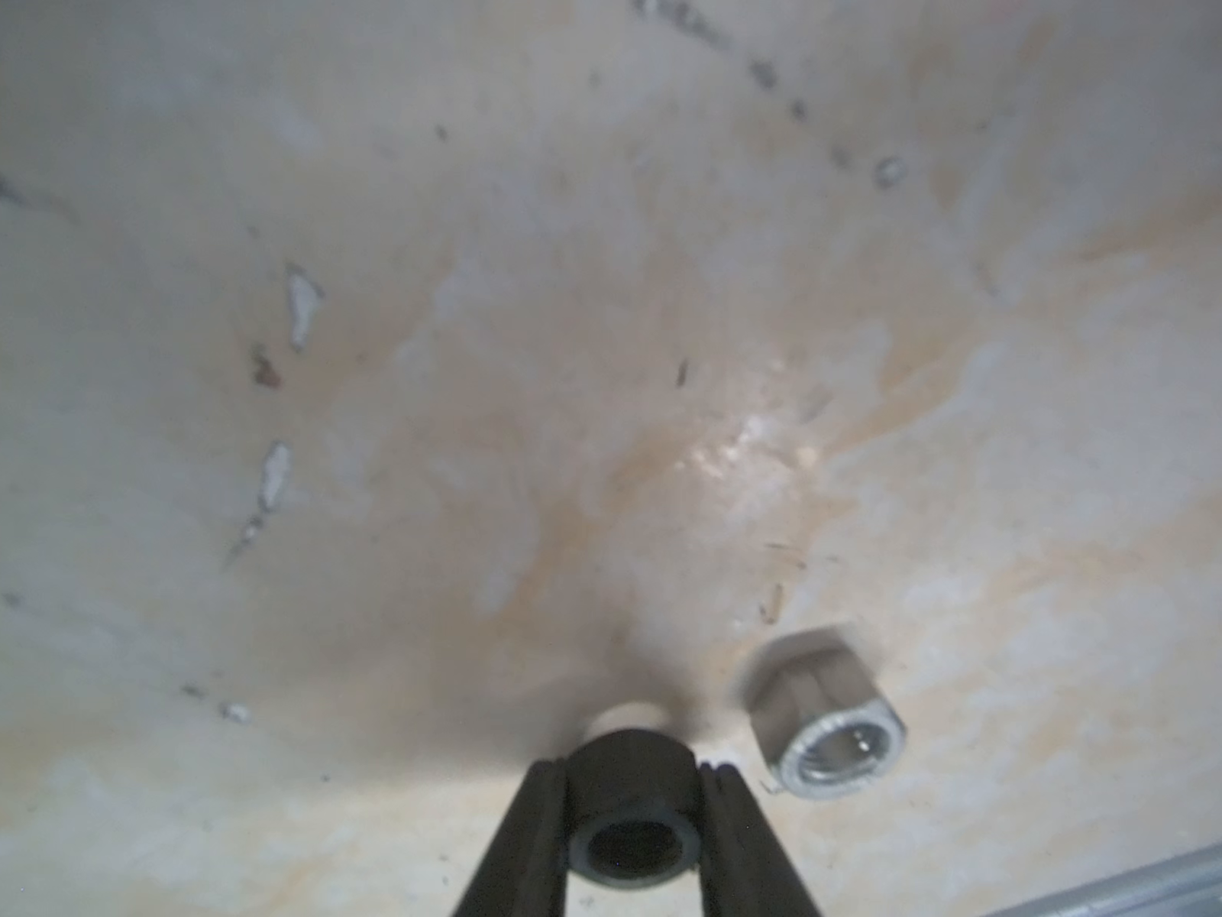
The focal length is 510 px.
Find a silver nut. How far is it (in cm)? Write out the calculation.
Position in the image: (826, 727)
Edge pixels: (767, 762), (878, 689)
Size in the image = sqrt((878 - 767)**2 + (762 - 689)**2) = 133 px
Real size ~ 2.3 cm
Depth = focal length * real size / size in the image = 510 * 2.3 / 133 = 8.8 cm
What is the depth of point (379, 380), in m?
0.063
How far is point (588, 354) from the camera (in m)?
0.065
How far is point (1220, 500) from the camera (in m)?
0.091
